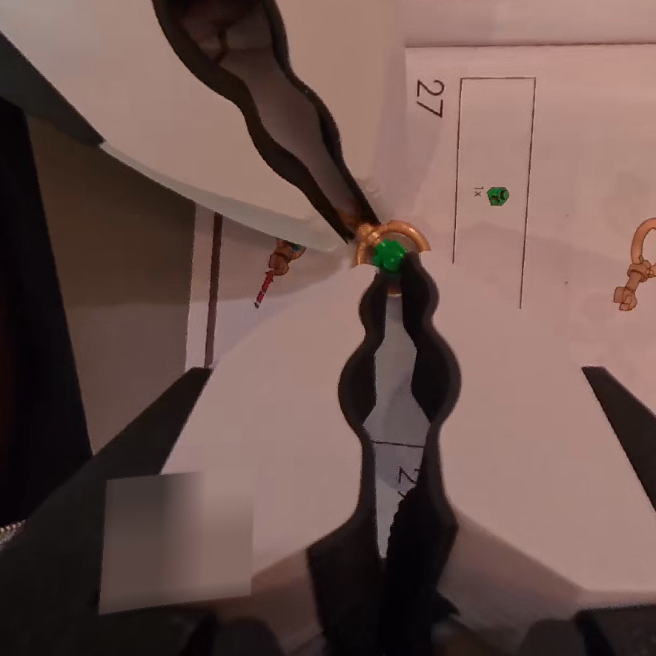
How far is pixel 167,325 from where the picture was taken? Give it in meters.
0.166

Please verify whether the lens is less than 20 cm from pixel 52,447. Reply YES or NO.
NO

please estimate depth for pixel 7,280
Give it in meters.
0.233

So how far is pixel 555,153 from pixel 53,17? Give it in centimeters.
10.4

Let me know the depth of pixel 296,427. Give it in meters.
0.085

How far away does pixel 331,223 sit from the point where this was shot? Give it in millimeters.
136

